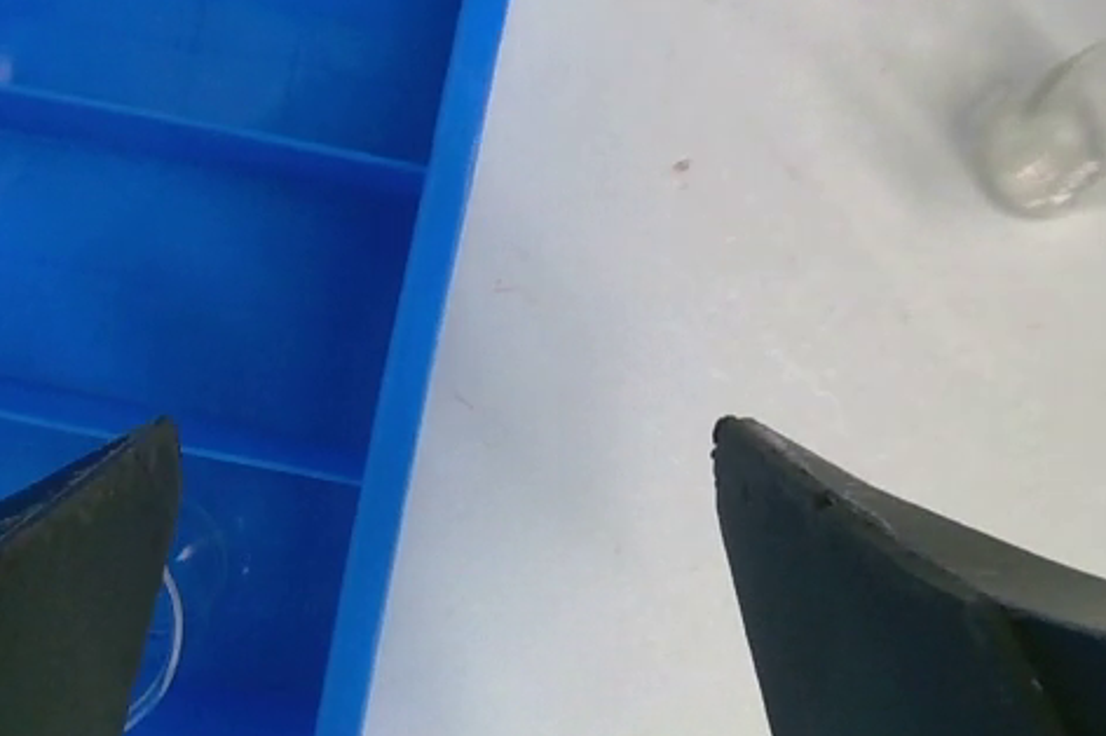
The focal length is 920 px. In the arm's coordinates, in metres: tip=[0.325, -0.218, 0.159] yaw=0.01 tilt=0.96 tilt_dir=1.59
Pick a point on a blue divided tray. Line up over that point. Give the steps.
Blue divided tray: at (94, 71)
Where the gripper would land: (457, 428)
Error right in the image ≈ -0.117 m
Error up in the image ≈ 0.116 m
Image right, in the arm's axes = (cos(yaw), sin(yaw)) = (cos(0.01), sin(0.01)) = (1.000, 0.010)
Image up, in the arm's axes = (-sin(yaw), cos(yaw)) = (-0.010, 1.000)
Move = error right × image right + error up × image up = -0.117 × (1.000, 0.010) + 0.116 × (-0.010, 1.000) = (-0.118, 0.115) m
Target = tip + move = (0.325, -0.218) + (-0.118, 0.115) = (0.207, -0.103) m
Distance to move = √((-0.118)² + 0.115²) = 0.165 m
Lined up to begin with (within 0.02 m)? 0.165 ≥ 0.02, so no
